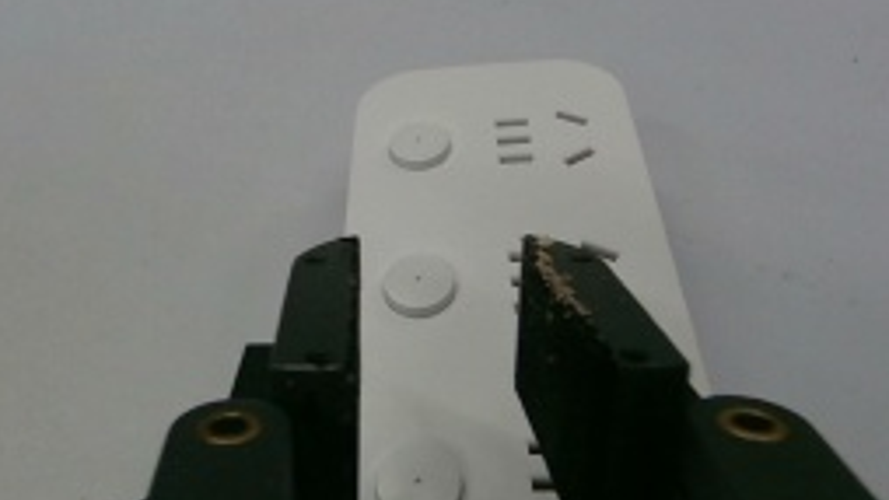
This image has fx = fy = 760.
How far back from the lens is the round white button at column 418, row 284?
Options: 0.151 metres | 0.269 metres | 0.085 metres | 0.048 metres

0.151 metres

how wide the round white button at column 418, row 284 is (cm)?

1.4 centimetres

